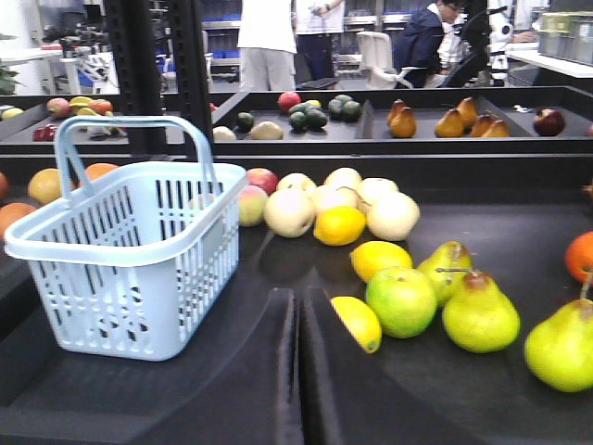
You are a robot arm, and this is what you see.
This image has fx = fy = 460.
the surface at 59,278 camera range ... 0.478m
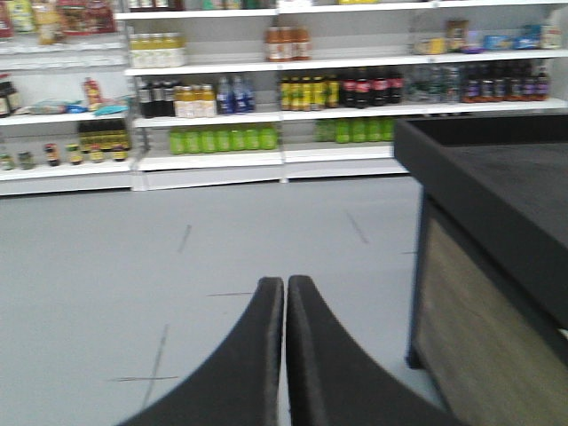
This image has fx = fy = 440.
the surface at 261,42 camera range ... 2.841m
